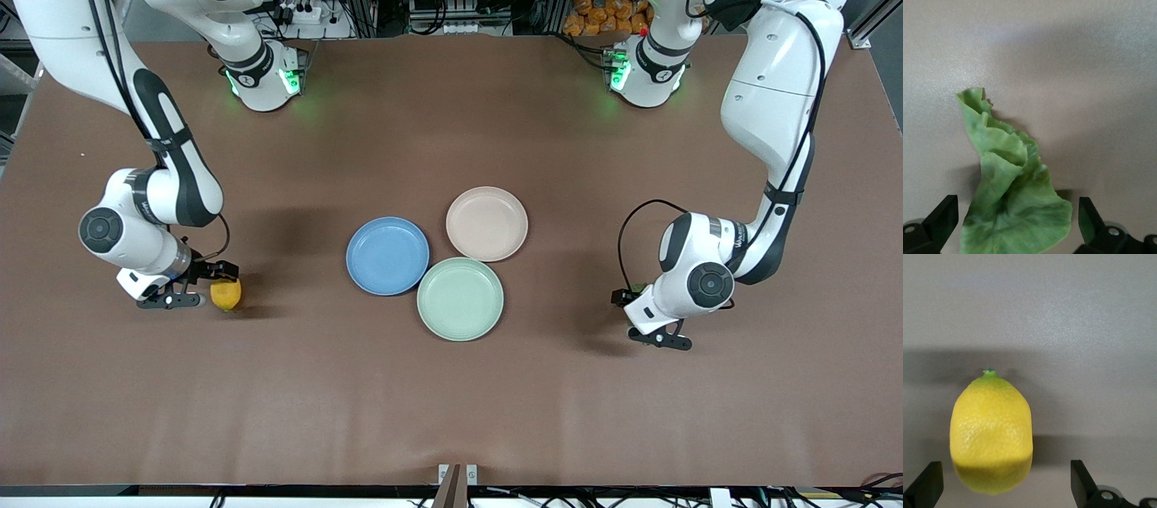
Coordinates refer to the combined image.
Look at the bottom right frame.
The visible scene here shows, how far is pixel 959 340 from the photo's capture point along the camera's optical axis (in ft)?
0.592

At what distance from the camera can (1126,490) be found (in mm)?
210

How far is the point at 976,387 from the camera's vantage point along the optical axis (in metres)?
0.155

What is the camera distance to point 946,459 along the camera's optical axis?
0.649 feet

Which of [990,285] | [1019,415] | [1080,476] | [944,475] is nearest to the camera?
[1080,476]

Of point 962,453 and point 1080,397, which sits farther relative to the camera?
point 1080,397

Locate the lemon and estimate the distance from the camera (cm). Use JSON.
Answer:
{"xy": [991, 429], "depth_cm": 13.7}

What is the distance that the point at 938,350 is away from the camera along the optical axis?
0.181m

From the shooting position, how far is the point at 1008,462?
0.459 feet

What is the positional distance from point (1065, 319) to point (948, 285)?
0.099 metres

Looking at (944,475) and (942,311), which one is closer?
(942,311)

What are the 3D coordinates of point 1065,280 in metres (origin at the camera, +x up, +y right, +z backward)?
(0.080, 0.028, -0.176)

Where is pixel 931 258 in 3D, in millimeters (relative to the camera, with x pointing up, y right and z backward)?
(96, -78, -169)

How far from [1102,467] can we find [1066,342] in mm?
121

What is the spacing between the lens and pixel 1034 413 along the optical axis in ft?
0.636

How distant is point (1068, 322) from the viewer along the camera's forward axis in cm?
18.2

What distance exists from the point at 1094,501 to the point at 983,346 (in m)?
0.136

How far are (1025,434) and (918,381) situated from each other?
107 mm
